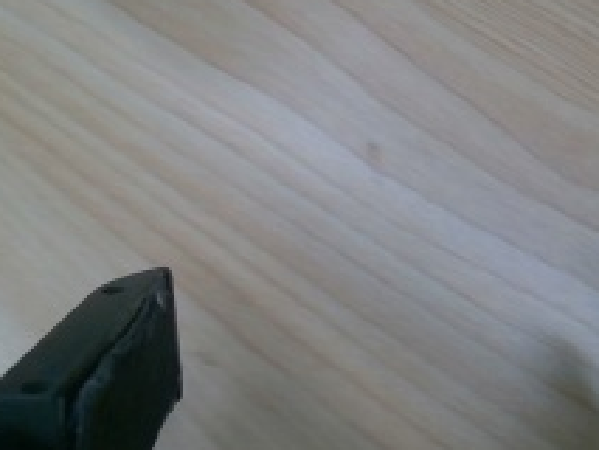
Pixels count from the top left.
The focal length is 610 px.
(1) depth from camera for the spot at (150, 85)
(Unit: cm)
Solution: 14.6 cm.
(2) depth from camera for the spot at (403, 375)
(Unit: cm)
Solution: 11.4 cm.
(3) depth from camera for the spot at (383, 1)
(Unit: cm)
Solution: 14.8 cm.
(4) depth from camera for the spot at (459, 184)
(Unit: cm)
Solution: 12.8 cm.
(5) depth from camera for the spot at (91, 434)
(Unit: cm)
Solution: 6.4 cm.
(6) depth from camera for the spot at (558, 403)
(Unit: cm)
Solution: 10.9 cm.
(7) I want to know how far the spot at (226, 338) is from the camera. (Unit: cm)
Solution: 12.1 cm.
